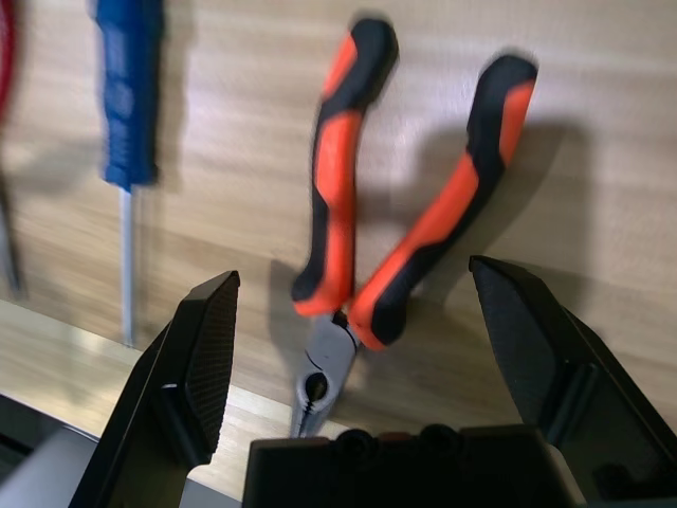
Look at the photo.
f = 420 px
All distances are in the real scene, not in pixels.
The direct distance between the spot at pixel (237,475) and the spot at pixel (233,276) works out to 11.0 cm.
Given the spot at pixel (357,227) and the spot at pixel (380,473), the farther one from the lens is the spot at pixel (357,227).
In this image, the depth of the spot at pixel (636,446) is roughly 6.7 cm.
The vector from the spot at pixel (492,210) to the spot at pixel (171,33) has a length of 13.3 cm.
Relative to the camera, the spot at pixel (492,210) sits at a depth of 13.4 cm.
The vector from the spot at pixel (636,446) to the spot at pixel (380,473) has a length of 4.3 cm.
